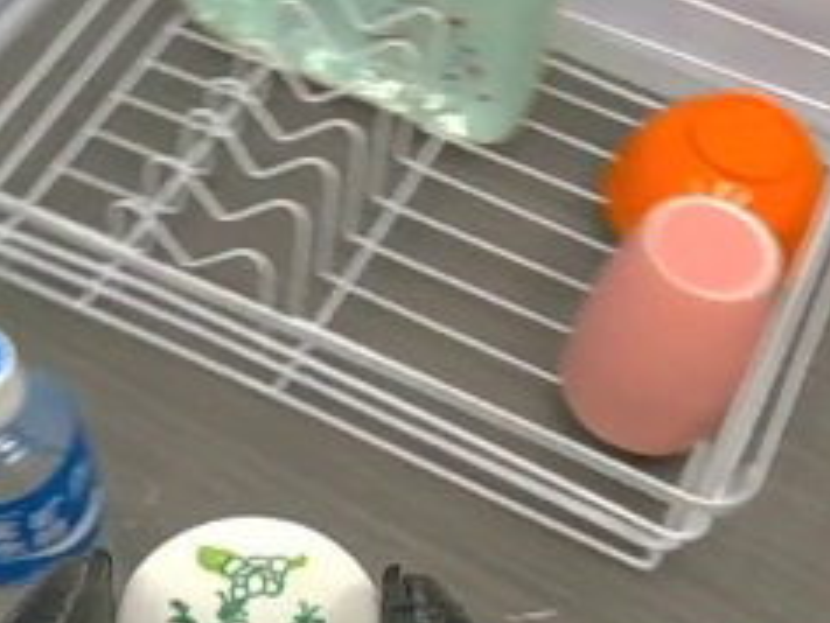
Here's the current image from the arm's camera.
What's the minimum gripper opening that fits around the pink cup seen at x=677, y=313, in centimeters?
Probably around 7 cm.
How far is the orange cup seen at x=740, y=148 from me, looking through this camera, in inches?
About 26 in.
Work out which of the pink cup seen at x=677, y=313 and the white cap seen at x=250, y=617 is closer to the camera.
The white cap is nearer the lens.
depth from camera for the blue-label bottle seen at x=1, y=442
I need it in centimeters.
It's roughly 47 cm from the lens.
